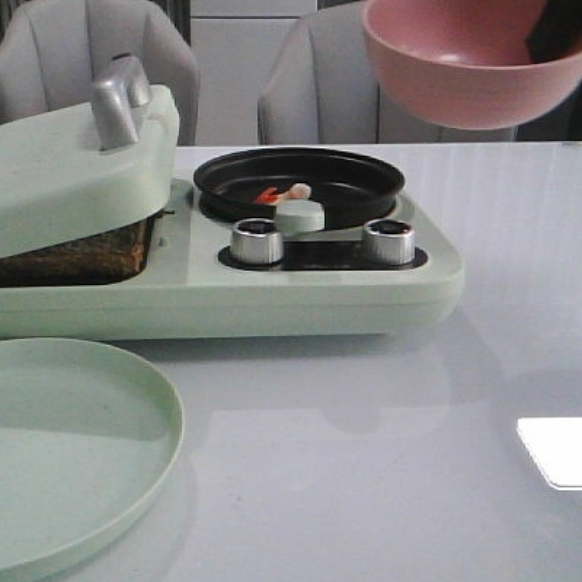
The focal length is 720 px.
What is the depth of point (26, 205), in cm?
40.0
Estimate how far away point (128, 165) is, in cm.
40.6
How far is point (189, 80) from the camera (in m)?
1.733
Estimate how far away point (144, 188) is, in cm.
40.5
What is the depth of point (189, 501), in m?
0.345
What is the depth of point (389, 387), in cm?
43.3
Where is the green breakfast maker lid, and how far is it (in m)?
(53, 184), 0.406 m
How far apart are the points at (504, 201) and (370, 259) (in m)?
0.373
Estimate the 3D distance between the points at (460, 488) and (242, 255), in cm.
18.6
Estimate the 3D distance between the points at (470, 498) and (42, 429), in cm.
22.0
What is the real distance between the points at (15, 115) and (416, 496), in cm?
154.4
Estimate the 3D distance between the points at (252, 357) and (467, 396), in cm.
13.5
